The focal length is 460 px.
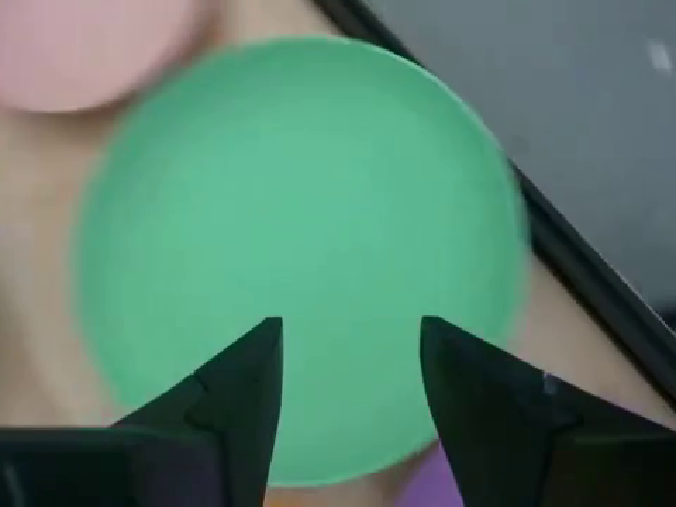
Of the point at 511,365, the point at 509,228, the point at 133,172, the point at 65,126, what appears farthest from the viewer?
the point at 65,126

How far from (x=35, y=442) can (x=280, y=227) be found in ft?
0.837

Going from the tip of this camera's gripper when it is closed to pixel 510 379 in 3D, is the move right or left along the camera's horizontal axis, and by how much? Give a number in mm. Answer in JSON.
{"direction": "right", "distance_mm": 25}

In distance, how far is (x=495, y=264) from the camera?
23.8 cm

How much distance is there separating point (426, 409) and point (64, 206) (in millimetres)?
276

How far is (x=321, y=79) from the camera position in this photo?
0.905 feet

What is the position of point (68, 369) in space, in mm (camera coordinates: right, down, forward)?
(-177, 76, 286)

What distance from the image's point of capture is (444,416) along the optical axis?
9.2 centimetres

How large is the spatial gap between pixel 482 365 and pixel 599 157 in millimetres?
265

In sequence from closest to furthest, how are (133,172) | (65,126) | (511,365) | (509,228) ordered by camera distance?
(511,365), (509,228), (133,172), (65,126)

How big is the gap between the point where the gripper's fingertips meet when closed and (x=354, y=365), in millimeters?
154

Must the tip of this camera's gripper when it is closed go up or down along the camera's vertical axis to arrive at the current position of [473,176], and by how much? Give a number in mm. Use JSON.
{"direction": "up", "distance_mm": 60}

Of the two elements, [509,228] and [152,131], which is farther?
[152,131]

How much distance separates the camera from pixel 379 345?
25.7 cm

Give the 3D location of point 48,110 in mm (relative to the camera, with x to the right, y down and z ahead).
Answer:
(-217, -107, 326)

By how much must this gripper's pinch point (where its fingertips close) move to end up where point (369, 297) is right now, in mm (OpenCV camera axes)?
(15, 6, 155)

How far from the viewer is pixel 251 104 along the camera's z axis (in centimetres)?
28.6

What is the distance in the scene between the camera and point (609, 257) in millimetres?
277

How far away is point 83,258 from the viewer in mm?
257

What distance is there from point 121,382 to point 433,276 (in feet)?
0.596

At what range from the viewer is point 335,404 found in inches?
9.92

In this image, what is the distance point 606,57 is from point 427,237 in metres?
0.181

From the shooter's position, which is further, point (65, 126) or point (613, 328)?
point (65, 126)

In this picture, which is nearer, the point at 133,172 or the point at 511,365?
the point at 511,365

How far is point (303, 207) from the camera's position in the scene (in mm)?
286

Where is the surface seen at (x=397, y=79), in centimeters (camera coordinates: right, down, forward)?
(3.3, -9.8, 26.1)

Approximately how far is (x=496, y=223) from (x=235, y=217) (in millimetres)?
155
